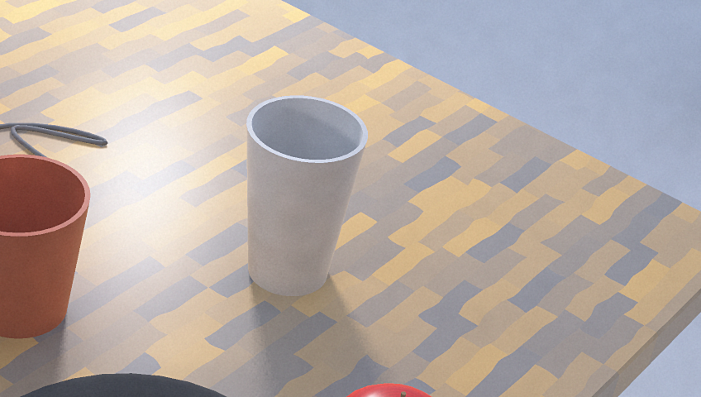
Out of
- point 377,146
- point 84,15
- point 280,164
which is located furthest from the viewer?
point 84,15

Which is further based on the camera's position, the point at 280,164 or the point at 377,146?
the point at 377,146

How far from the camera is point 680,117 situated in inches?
98.91

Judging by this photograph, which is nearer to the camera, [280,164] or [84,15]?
[280,164]

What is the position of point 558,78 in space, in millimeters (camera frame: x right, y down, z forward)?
(387, -223, 2566)

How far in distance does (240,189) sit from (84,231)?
0.381 ft

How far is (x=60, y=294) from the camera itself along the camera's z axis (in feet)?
2.584

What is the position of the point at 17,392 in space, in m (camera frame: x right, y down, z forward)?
(-0.183, 0.107, 0.759)

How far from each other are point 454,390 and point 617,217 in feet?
0.767

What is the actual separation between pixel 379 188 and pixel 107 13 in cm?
30.0

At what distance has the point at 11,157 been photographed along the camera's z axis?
79.4 centimetres

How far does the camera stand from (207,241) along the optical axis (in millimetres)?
891

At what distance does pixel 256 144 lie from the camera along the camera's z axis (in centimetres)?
79.6

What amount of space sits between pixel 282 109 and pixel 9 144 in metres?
0.222

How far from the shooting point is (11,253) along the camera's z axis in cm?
74.5

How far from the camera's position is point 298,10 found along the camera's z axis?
3.820 feet

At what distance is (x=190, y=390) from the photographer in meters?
0.748

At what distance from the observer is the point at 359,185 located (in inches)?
38.02

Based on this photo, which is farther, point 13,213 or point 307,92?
point 307,92

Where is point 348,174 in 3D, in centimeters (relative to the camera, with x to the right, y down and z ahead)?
(-0.1, -1.4, 80.8)

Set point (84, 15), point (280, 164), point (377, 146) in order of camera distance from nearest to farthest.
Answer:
point (280, 164), point (377, 146), point (84, 15)

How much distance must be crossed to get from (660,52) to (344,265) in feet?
6.391

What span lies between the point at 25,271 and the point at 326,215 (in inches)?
7.04
